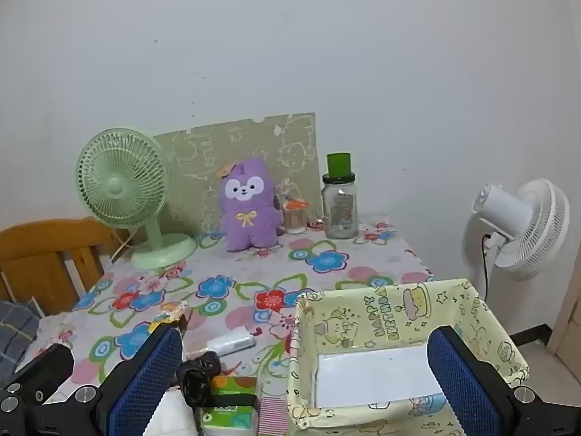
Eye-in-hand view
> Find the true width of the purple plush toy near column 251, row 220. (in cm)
12.2 centimetres
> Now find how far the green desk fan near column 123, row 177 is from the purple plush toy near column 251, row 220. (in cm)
29.1 centimetres
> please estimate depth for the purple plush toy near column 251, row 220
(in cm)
67.0 centimetres
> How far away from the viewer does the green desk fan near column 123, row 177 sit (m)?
0.519 metres
